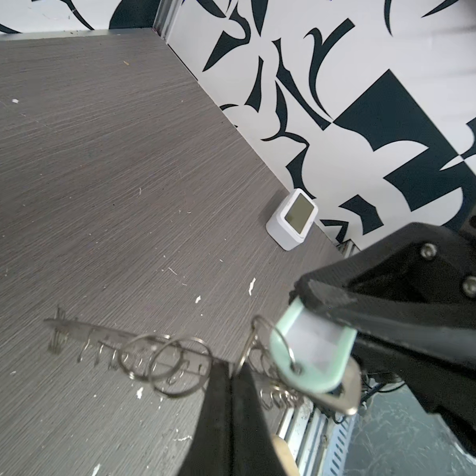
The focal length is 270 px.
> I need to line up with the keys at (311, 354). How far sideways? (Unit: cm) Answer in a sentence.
The off-center distance of the keys at (311, 354) from the gripper centerline is 2.9 centimetres right.
